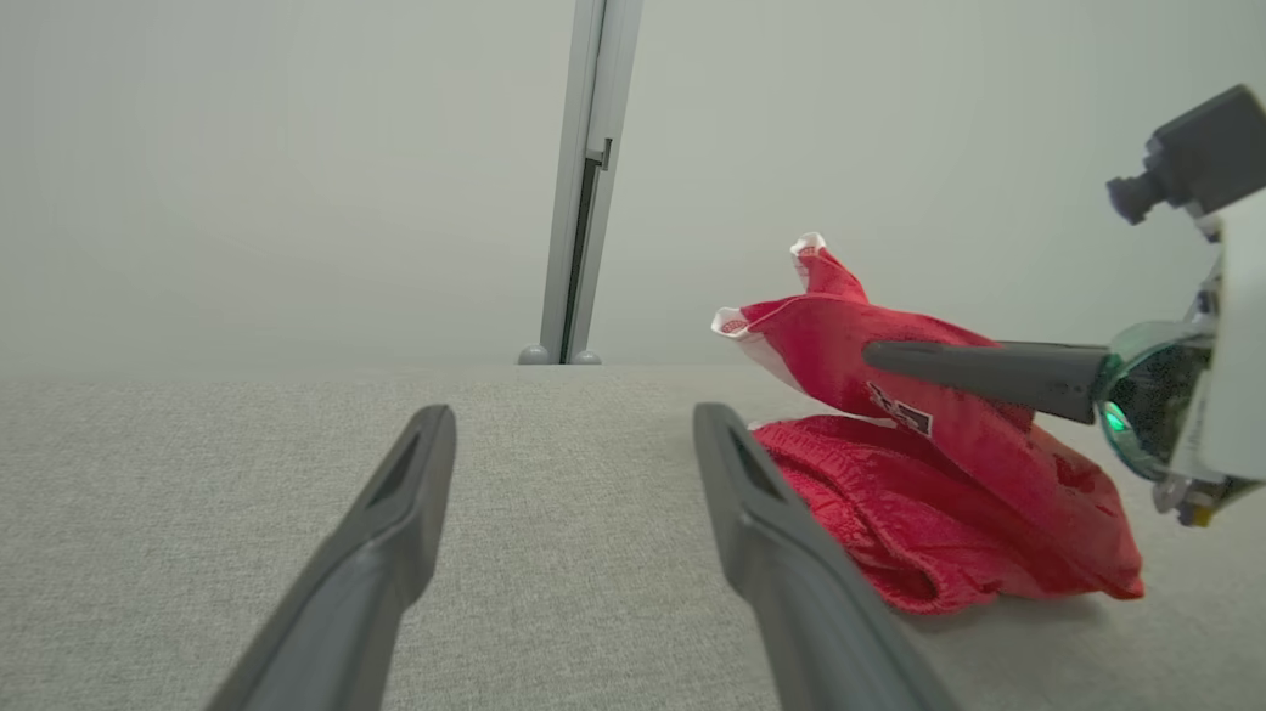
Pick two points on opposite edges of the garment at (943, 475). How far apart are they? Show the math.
Real size: about 17.7 cm
Edges: (794, 295), (1045, 598)
Apparent size = sqrt((1045 - 794)^2 + (598 - 295)^2) = 393 px
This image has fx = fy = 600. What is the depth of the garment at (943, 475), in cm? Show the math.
Distance = focal length * real size / apparent size = 600 * 17.7 / 393 = 27.0 cm
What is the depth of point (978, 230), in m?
0.82
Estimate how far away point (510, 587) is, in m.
0.24
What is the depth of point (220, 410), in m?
0.34
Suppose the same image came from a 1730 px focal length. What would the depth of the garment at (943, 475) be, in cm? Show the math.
Distance = focal length * real size / apparent size = 1730 * 17.7 / 393 = 77.9 cm
